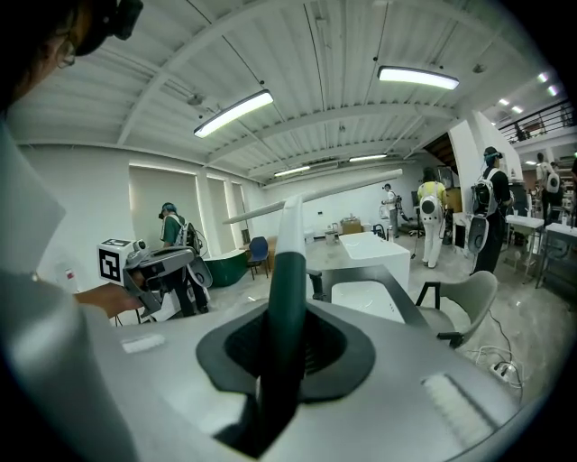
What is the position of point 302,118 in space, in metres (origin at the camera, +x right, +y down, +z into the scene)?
(0.267, -2.077, 2.111)

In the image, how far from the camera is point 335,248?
168.80 inches

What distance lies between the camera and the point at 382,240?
2.041 m

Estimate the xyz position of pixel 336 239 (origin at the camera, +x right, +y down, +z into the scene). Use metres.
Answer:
(1.886, 0.345, 5.115)

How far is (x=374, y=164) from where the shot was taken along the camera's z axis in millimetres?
4299

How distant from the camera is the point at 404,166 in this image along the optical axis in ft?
12.895

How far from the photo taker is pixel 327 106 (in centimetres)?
184.6

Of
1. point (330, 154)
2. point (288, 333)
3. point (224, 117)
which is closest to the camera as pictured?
point (288, 333)

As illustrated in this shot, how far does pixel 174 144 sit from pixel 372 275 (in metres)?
3.585

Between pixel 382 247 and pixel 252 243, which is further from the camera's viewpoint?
pixel 252 243

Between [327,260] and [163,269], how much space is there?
3662mm

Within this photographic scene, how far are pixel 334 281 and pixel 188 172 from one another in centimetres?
364.9

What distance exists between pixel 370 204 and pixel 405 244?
7.051 feet

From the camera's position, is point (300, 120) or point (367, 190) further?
point (367, 190)

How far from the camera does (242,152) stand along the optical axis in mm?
3169

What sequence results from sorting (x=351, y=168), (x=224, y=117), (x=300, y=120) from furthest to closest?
(x=351, y=168) > (x=300, y=120) > (x=224, y=117)

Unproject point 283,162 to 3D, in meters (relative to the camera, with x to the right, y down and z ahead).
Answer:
(-0.138, -2.082, 3.938)

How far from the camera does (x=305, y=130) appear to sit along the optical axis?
2.622m

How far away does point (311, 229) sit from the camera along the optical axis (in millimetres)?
5696

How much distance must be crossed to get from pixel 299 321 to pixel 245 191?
5.097m

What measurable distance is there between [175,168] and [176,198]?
2.153ft

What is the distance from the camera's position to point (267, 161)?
162.16 inches

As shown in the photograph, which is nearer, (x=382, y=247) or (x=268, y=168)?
(x=382, y=247)
